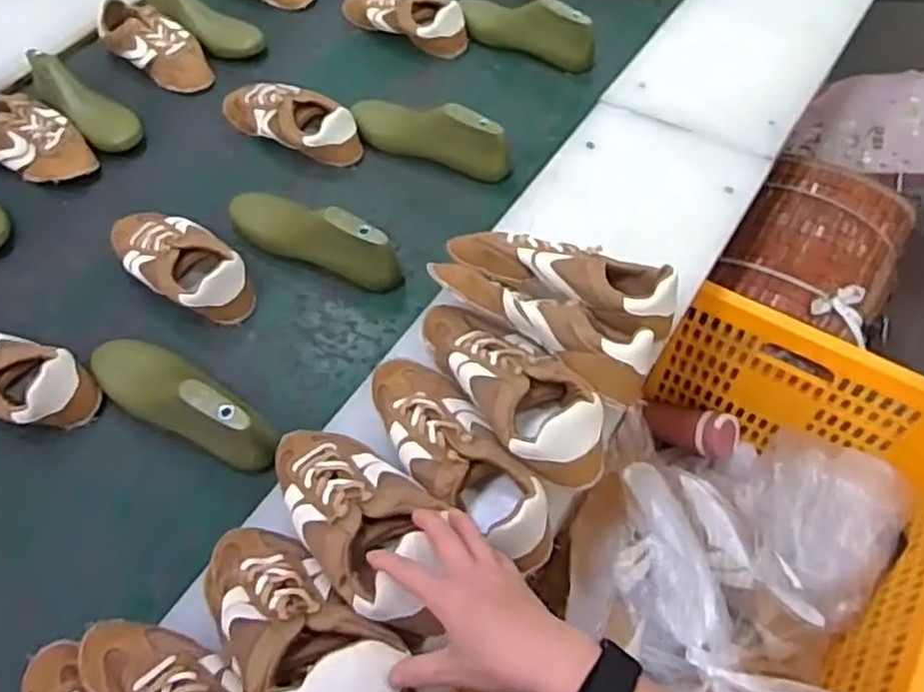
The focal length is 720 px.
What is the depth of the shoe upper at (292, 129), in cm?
106.2
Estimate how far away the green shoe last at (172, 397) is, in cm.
77.4
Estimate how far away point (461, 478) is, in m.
0.634
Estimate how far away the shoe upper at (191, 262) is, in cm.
90.3
